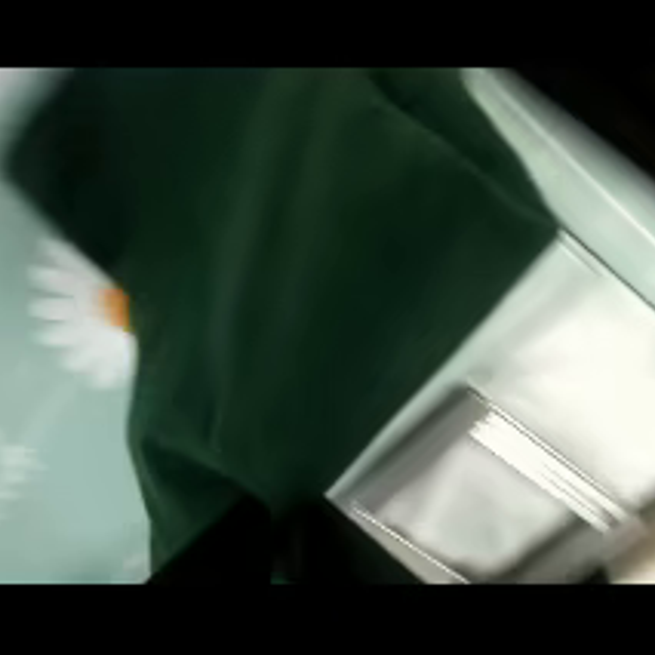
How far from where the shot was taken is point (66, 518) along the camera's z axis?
0.48 meters

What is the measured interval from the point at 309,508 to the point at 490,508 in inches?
14.12

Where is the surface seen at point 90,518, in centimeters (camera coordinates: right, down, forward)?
(-16.8, 13.6, 48.5)

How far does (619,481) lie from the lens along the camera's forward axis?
1.614 feet

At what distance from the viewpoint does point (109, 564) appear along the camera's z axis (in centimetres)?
50.0

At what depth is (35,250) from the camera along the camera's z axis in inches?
16.37

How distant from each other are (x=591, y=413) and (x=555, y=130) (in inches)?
7.27

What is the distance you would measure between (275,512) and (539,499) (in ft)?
1.22

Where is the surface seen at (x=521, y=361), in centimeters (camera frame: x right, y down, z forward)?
(12.2, 2.2, 45.5)

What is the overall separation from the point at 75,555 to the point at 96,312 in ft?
0.63

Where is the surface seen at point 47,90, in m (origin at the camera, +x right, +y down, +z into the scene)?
(-0.151, -0.128, 0.378)

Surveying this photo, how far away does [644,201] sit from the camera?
1.366 ft

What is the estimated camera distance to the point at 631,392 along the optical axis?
466mm

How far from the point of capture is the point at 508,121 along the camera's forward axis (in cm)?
39.4

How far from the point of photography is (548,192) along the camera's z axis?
0.41m

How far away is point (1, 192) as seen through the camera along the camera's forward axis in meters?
0.40

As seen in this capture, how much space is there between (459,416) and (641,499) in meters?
0.14

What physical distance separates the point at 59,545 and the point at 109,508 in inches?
2.03
